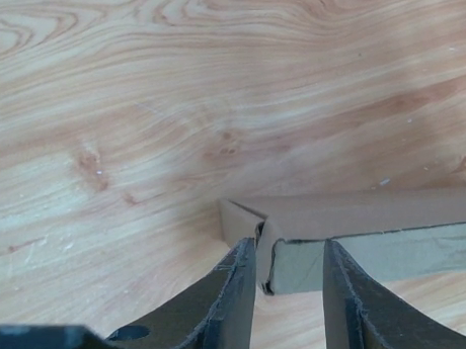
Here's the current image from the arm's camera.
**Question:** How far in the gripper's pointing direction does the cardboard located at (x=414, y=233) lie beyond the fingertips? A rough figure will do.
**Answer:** 1 inch

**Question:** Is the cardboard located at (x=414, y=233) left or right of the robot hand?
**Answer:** Right

